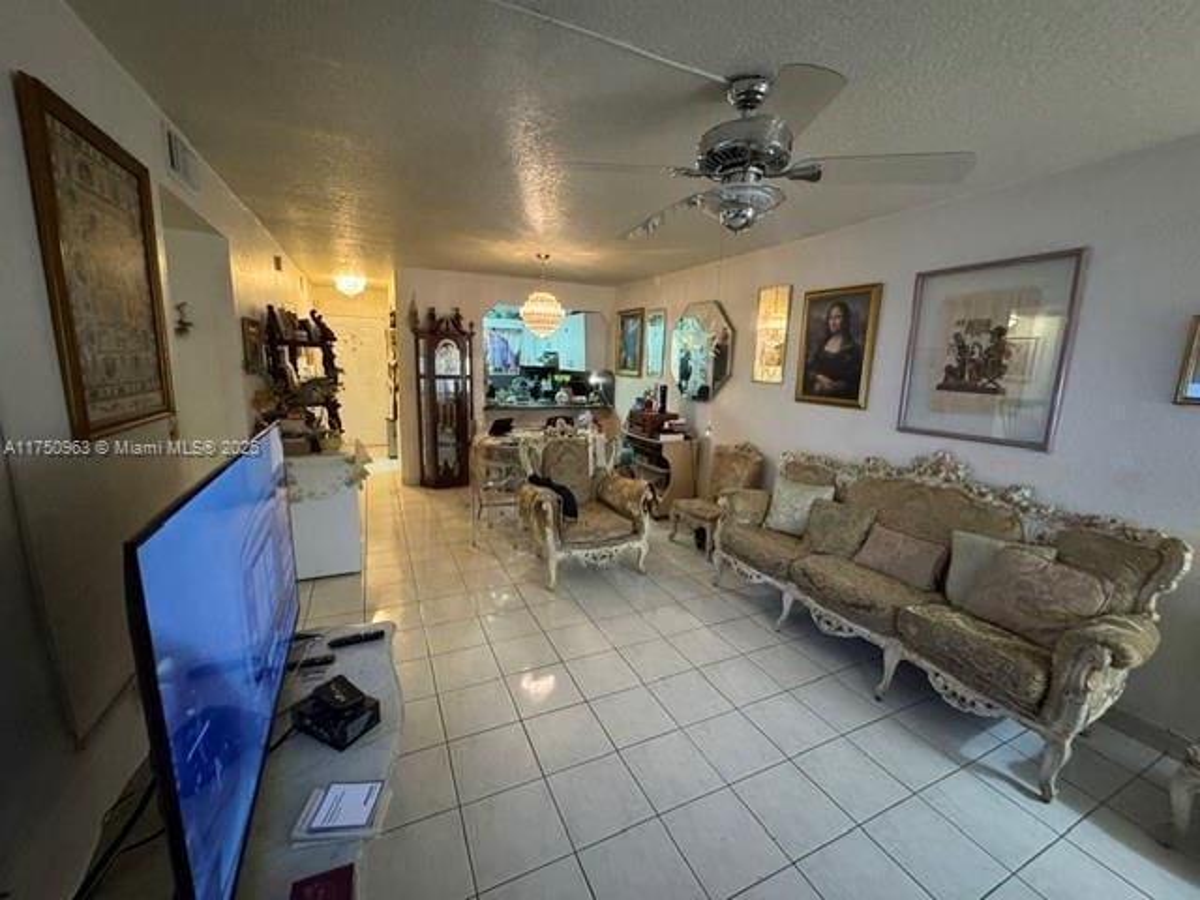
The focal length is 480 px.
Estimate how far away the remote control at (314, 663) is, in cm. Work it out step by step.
Opposite edges: (287, 667), (335, 658)
Actual size across the line of sight ~ 14.5 cm
Apparent size = sqrt((335 - 287)**2 + (667 - 658)**2) = 49 px
Depth = focal length * actual size / apparent size = 480 * 14.5 / 49 = 142.0 cm
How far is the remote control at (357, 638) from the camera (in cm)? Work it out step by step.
Opposite edges: (326, 644), (386, 632)
Actual size across the line of sight ~ 19.7 cm
Apparent size = sqrt((386 - 326)**2 + (644 - 632)**2) = 61 px
Depth = focal length * actual size / apparent size = 480 * 19.7 / 61 = 155.0 cm
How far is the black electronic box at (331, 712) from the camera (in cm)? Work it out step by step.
Opposite edges: (296, 731), (354, 683)
Actual size across the line of sight ~ 18.3 cm
Apparent size = sqrt((354 - 296)**2 + (731 - 683)**2) = 75 px
Depth = focal length * actual size / apparent size = 480 * 18.3 / 75 = 117.1 cm
